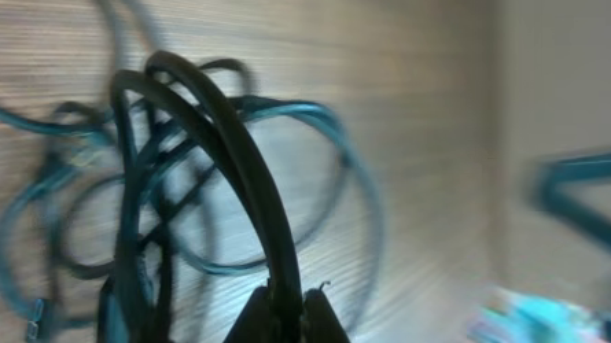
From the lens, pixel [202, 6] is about 30 cm away.
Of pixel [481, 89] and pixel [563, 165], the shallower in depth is pixel [563, 165].
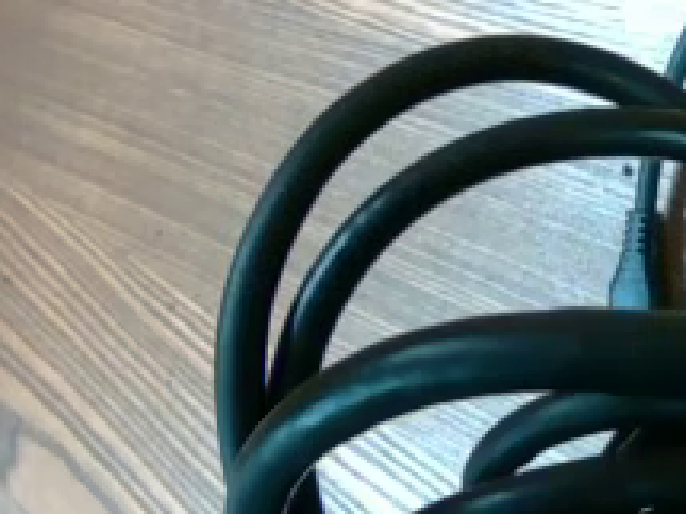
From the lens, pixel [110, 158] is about 47 cm away.
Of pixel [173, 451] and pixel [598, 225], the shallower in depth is pixel [598, 225].
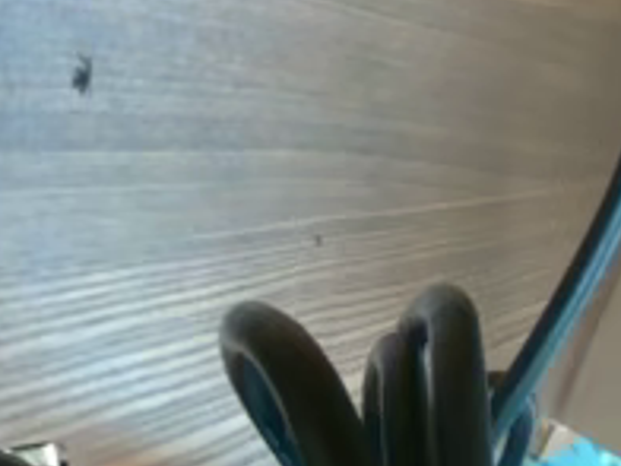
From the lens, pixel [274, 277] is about 47 cm away.
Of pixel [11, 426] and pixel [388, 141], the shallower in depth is pixel [11, 426].
